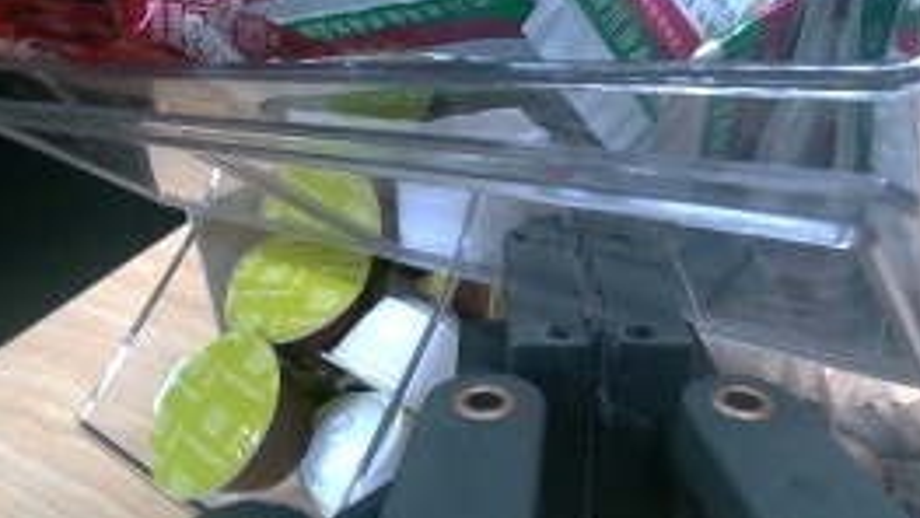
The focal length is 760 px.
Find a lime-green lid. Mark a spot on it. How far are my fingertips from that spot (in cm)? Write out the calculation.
Where the fingertips would meet: pixel (562, 278), depth ~ 11.2 cm
Lime-green lid: pixel (218, 400), depth ~ 23.2 cm
Forward = object depth - fingertip depth = 23.2 - 11.2 = 12.0 cm
Right of the fingertips ~ -9.6 cm
Down from the fingertips ~ 4.5 cm
Total distance = sqrt(forward**2 + right**2 + down**2) = sqrt(12.0**2 + (-9.6)**2 + 4.5**2) = 16.0 cm
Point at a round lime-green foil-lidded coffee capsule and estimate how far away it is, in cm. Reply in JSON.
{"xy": [295, 288], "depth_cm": 25.7}
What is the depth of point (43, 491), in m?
0.362
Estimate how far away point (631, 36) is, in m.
0.119
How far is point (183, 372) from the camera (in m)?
0.250
